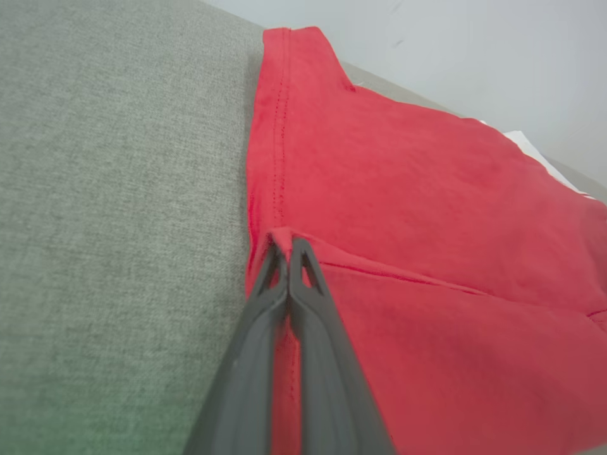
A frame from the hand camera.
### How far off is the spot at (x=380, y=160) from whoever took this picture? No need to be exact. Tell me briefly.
Close to 0.20 m.

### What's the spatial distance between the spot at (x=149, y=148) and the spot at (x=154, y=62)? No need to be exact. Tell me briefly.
About 0.07 m.

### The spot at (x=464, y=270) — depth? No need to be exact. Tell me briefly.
Approximately 0.17 m.

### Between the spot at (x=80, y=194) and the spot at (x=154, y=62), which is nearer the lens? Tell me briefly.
The spot at (x=80, y=194), it seems.

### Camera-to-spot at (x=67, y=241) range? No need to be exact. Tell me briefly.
That's 0.10 m.

